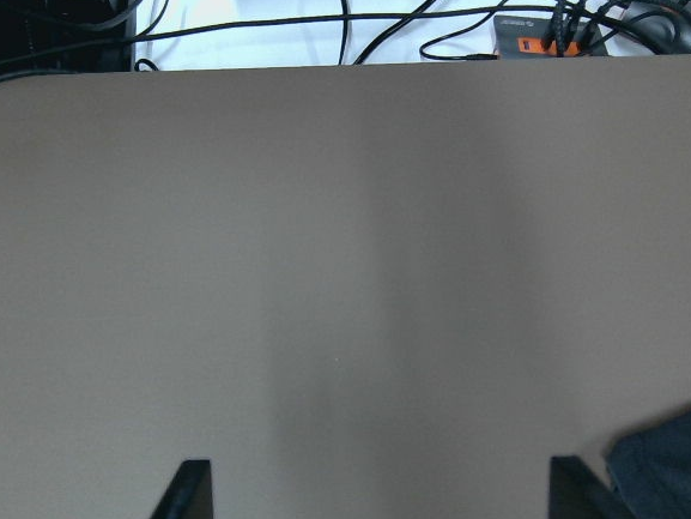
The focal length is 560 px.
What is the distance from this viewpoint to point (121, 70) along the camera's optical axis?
47.3 centimetres

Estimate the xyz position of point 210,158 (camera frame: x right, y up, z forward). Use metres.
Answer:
(-0.093, 0.069, 0.382)

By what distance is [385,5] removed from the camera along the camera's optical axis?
525mm

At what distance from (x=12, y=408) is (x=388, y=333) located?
21.9 centimetres

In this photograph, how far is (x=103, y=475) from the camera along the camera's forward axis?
298 millimetres

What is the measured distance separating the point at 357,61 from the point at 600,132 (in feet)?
0.705

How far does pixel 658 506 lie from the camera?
0.984ft

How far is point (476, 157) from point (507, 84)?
0.072 m

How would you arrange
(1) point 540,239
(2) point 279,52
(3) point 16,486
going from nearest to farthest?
1. (3) point 16,486
2. (1) point 540,239
3. (2) point 279,52

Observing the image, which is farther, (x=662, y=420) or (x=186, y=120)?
(x=186, y=120)

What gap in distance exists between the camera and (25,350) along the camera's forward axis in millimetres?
323

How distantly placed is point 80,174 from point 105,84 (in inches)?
2.99

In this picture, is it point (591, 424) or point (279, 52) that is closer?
point (591, 424)

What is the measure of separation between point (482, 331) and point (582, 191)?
12.5 centimetres

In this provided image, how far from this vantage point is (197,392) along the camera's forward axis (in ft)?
1.045

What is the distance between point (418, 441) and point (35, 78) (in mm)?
366

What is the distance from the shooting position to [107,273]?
345mm

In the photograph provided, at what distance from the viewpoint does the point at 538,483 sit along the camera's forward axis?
303 millimetres

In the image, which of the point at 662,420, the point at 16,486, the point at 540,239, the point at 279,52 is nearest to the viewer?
the point at 16,486

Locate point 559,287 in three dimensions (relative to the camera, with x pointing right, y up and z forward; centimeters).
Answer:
(13.4, -1.7, 35.0)

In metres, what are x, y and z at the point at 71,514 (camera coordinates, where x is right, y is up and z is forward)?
(-0.145, -0.135, 0.289)

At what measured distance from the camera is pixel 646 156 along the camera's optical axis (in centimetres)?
39.0

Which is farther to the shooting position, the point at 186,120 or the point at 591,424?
the point at 186,120
